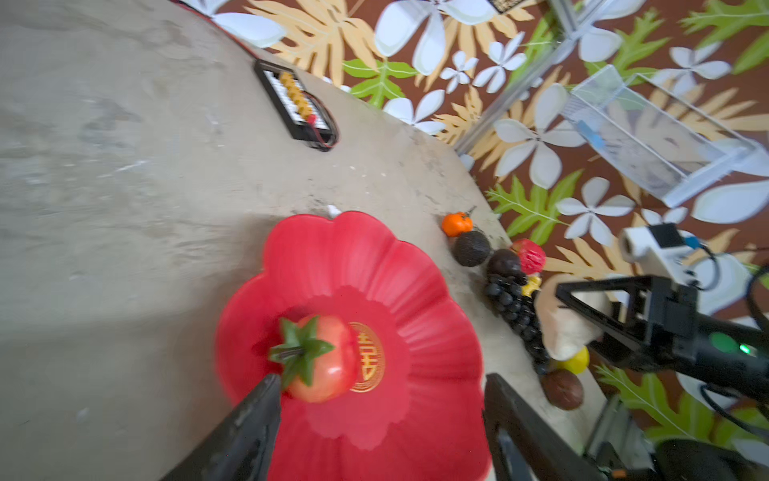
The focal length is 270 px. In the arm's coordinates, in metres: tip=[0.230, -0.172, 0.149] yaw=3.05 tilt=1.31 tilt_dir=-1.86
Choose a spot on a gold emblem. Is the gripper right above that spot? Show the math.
Gold emblem: pixel (369, 346)
Where the gripper would land: (250, 455)
Gap right in the image ≈ 0.087 m
Gap up in the image ≈ 0.088 m
Image right, in the arm's axes = (cos(yaw), sin(yaw)) = (cos(3.05), sin(3.05)) = (-0.996, 0.091)
Image up, in the arm's axes = (-sin(yaw), cos(yaw)) = (-0.091, -0.996)
Move = gap right · image right + gap up · image up = 0.087 · (-0.996, 0.091) + 0.088 · (-0.091, -0.996) = (-0.095, -0.080) m
Target = tip + move = (0.230, -0.172) + (-0.095, -0.080) = (0.135, -0.252) m
Distance to move = √((-0.095)² + (-0.080)²) = 0.124 m
Lined up (within 0.02 m)? 0.124 ≥ 0.02, so no
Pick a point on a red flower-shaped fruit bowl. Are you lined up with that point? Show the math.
Red flower-shaped fruit bowl: pixel (401, 428)
Where the gripper would land: (250, 455)
Gap right in the image ≈ 0.124 m
Gap up in the image ≈ 0.027 m
Image right, in the arm's axes = (cos(yaw), sin(yaw)) = (cos(3.05), sin(3.05)) = (-0.996, 0.091)
Image up, in the arm's axes = (-sin(yaw), cos(yaw)) = (-0.091, -0.996)
Move = gap right · image right + gap up · image up = 0.124 · (-0.996, 0.091) + 0.027 · (-0.091, -0.996) = (-0.126, -0.016) m
Target = tip + move = (0.230, -0.172) + (-0.126, -0.016) = (0.104, -0.188) m
Distance to move = √((-0.126)² + (-0.016)²) = 0.127 m
Lined up (within 0.02 m)? 0.127 ≥ 0.02, so no
